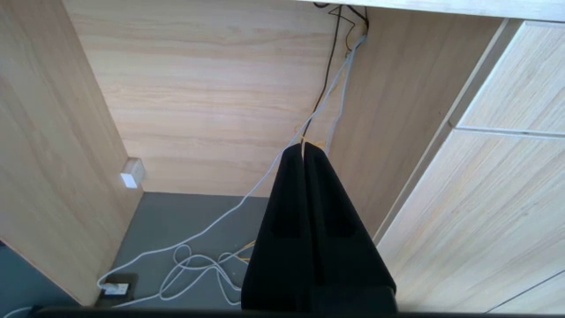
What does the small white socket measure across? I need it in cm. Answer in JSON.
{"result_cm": 7.9}
